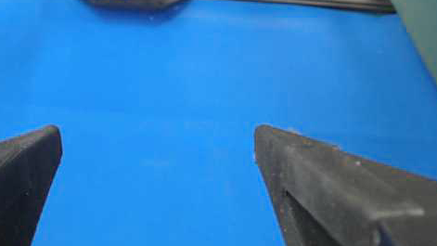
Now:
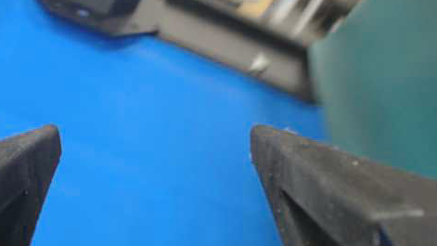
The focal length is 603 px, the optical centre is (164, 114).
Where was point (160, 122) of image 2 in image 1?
[230, 77]
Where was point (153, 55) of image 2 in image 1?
[206, 14]
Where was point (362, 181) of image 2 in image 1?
on the gripper
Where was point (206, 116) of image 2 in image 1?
[275, 58]
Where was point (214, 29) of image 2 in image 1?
out of view
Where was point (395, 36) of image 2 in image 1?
out of view
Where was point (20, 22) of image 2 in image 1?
[69, 23]
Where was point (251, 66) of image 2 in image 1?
out of view
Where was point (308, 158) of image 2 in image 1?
on the gripper
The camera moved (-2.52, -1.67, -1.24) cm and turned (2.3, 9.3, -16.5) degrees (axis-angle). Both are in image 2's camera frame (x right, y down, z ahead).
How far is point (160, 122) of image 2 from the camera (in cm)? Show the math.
Same point in image 1: (230, 77)
Lens distortion: small
Without the rotation = (230, 77) rotated by (-2.3, -9.3, 16.5) degrees = (137, 107)
Disparity in x = 137 - 160 = -23 px
Pixels from centre = 137 - 164 = -27 px
Depth = (focal length × move right - pixels from centre × move ahead) / disparity = (603 × (-2.52) - (-27) × (-1.24)) / (-23) = (-1519.56 - 33.48) / (-23) = -1553.04 / (-23) = 67.5 cm
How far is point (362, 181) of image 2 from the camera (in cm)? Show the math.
Same point in image 1: it moves with the camera, so can't triangulate
Depth ≈ 10.4 cm
